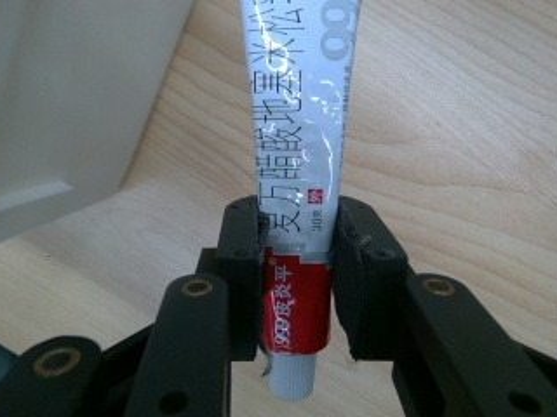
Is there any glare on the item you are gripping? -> Yes, bright reflections show on its shiny surface.
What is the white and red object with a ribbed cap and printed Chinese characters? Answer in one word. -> Tube
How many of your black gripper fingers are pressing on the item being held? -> Two black gripper fingers are pressing on it.
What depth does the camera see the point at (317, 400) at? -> about 23 centimetres
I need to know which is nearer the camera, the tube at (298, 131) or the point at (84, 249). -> the tube at (298, 131)
